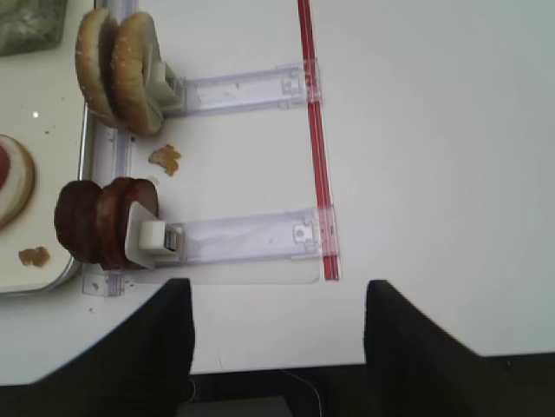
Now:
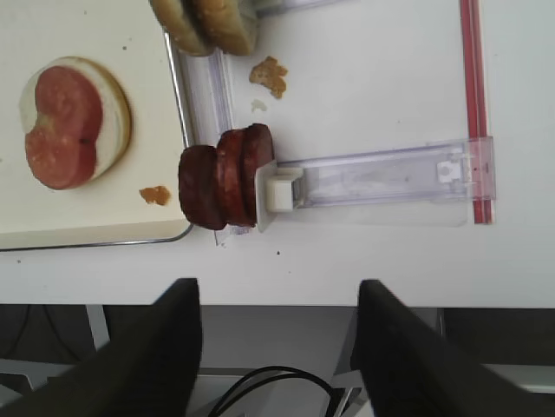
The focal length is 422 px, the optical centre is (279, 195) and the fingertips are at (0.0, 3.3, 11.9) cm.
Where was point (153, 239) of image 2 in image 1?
[18, 290]
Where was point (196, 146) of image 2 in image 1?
[83, 180]
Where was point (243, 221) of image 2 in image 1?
[114, 259]
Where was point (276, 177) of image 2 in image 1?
[153, 220]
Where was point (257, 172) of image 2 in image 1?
[133, 204]
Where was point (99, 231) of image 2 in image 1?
out of view
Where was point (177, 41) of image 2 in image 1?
[90, 100]
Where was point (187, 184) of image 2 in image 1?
[65, 201]
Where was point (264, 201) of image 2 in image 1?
[136, 235]
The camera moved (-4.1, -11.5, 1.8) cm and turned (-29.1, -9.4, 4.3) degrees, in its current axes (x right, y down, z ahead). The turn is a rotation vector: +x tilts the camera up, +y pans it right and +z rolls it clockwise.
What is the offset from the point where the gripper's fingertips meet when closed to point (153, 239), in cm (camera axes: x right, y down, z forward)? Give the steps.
Match in image 1: (18, 290)
Lens distortion: small
Without the rotation = (18, 290) rotated by (29.1, 9.4, -4.3) degrees = (104, 87)
Disparity in y = 87 − 239 = -152 px
Pixels from centre = 87 − 195 = -108 px
Depth = (focal length × move down − pixels from centre × move ahead) / disparity = (422 × (-11.5) − (-108) × 1.8) / (-152) = (-4853 − (-194.4)) / (-152) = -4658.6 / (-152) = 30.6 cm
Right of the camera = (x − centre x) × depth / focal length = (153 − 279) × 30.6 / 422 = -9.1 cm
Down from the camera = (y − centre y) × depth / focal length = (239 − 195) × 30.6 / 422 = 3.2 cm
Offset = (right, down, depth) − fingertips = (-9.1, 3.2, 30.6) − (0.0, 3.3, 11.9) = (-9.1, -0.1, 18.7) cm
Would the fingertips close on that exact spot? no
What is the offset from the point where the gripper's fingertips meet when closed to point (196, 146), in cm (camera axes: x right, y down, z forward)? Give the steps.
Match in image 1: (83, 180)
Lens distortion: small
Without the rotation = (83, 180) rotated by (29.1, 9.4, -4.3) degrees = (131, -36)
Disparity in y = -36 − 146 = -182 px
Pixels from centre = -36 − 195 = -231 px
Depth = (focal length × move down − pixels from centre × move ahead) / disparity = (422 × (-11.5) − (-231) × 1.8) / (-182) = (-4853 − (-415.8)) / (-182) = -4437.2 / (-182) = 24.4 cm
Right of the camera = (x − centre x) × depth / focal length = (196 − 279) × 24.4 / 422 = -4.8 cm
Down from the camera = (y − centre y) × depth / focal length = (146 − 195) × 24.4 / 422 = -2.8 cm
Offset = (right, down, depth) − fingertips = (-4.8, -2.8, 24.4) − (0.0, 3.3, 11.9) = (-4.8, -6.1, 12.5) cm
Would the fingertips close on that exact spot? no
